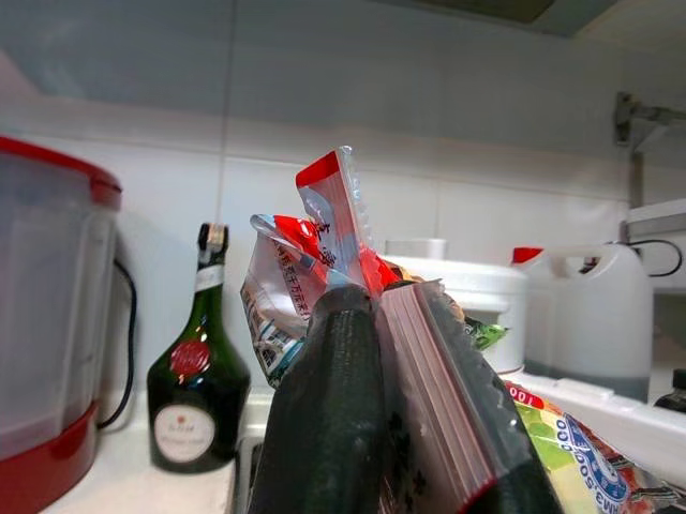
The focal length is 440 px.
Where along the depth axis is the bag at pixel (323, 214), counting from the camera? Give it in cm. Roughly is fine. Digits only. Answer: 12
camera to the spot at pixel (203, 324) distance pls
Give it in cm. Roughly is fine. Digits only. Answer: 43
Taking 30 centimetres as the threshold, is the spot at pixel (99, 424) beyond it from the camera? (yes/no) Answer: Yes
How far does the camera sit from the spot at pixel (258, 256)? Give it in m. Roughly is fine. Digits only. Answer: 0.14
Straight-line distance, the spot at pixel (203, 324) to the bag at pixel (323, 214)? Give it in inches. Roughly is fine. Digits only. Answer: 14
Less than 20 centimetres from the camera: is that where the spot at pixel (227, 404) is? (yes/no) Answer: No
